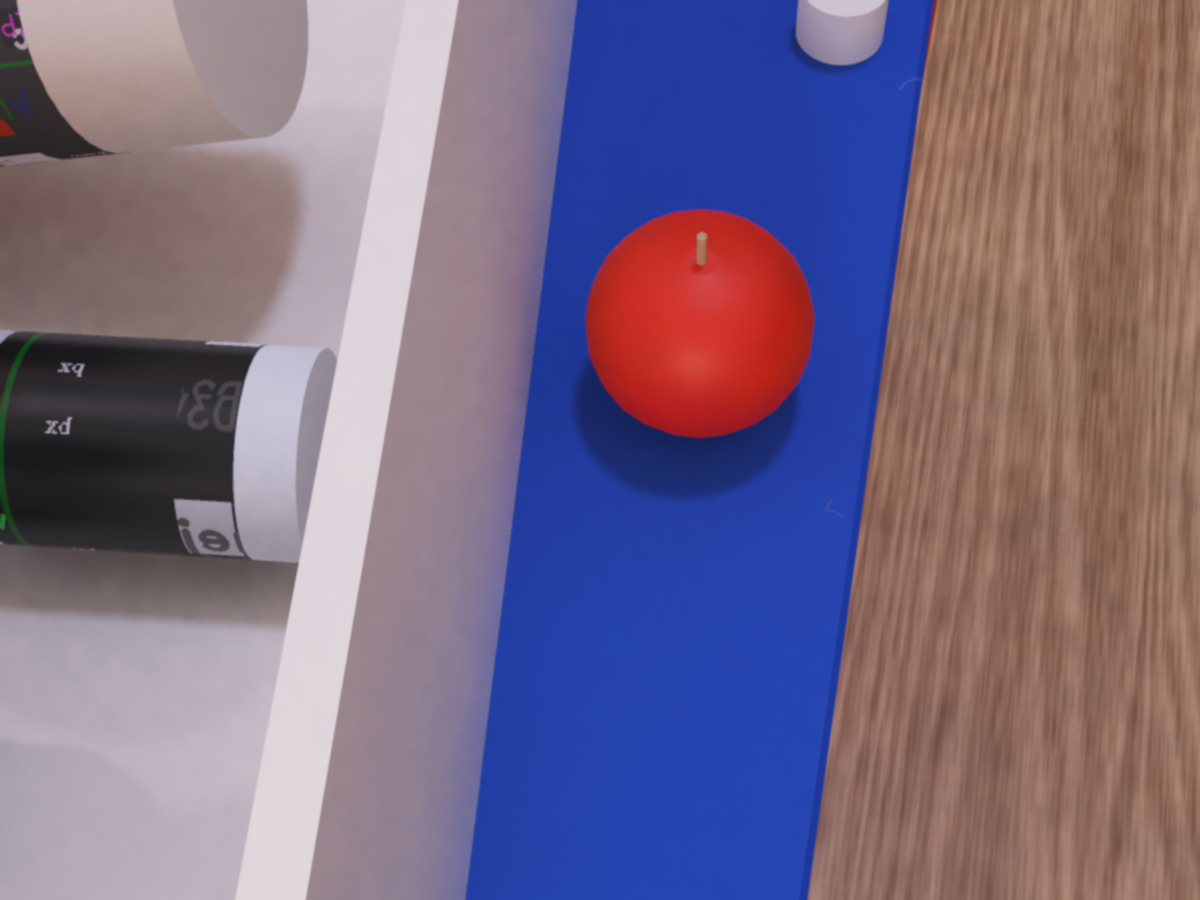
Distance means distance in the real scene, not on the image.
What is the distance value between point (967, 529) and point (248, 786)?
2.640ft

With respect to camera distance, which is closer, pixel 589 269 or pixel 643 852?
pixel 643 852

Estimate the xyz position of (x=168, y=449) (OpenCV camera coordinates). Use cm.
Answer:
(-10.3, 0.0, 42.8)

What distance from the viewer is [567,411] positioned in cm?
49.3

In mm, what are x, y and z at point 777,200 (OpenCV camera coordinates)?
(52, -73, 528)

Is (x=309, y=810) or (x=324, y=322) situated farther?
(x=324, y=322)

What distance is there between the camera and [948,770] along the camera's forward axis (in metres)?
1.090

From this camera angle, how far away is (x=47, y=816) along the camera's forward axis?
43.5 centimetres

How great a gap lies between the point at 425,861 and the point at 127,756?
0.379 feet

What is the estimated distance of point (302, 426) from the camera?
430mm

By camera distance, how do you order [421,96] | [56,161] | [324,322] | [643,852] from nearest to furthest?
[421,96], [643,852], [324,322], [56,161]

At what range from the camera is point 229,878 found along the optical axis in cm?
42.6

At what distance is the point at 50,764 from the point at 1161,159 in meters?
1.078

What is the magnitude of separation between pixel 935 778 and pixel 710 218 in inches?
27.57

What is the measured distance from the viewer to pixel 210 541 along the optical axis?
17.28 inches

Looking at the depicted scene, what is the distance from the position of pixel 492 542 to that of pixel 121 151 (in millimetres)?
140

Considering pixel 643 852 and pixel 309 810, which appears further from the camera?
pixel 643 852

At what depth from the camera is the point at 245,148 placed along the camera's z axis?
54.0 cm

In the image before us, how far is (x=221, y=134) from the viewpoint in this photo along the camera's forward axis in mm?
445

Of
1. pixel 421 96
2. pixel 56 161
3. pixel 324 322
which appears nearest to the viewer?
pixel 421 96

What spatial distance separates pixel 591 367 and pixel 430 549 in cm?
16.4

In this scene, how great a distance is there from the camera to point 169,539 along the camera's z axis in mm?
440

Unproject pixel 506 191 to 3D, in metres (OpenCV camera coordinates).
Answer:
(-0.022, -0.061, 0.426)
